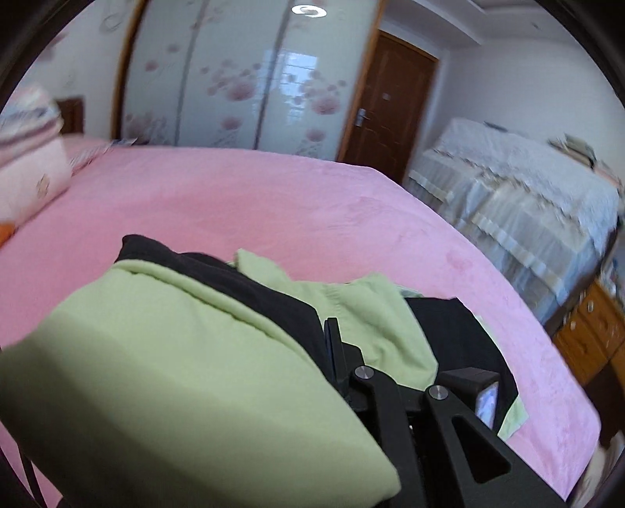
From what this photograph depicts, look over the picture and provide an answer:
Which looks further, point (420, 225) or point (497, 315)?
point (420, 225)

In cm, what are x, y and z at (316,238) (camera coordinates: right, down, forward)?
(1.0, -4.8, 42.2)

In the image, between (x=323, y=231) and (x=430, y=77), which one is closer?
(x=323, y=231)

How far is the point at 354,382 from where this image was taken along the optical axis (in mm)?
76

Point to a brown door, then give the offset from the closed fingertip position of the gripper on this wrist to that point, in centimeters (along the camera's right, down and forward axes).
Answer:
[383, 106], offset (77.5, -172.8, 193.0)

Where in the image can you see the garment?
[168,371]

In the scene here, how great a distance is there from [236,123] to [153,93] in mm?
782

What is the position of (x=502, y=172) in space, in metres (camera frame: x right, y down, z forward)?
(0.995, -0.486, 0.881)

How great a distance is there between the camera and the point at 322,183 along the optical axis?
0.73 metres

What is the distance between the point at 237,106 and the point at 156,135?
71.1cm

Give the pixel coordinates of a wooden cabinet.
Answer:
(590, 336)

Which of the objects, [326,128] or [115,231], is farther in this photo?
[326,128]

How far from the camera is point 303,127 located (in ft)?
5.63

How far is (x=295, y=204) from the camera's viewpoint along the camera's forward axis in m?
0.54

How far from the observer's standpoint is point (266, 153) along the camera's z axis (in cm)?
102.3

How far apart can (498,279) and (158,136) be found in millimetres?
2237

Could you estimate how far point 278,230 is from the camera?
0.42 m

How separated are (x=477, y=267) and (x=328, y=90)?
5.849 feet

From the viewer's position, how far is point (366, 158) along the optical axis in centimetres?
243.9

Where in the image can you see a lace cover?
(520, 195)

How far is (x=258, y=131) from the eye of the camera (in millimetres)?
1662
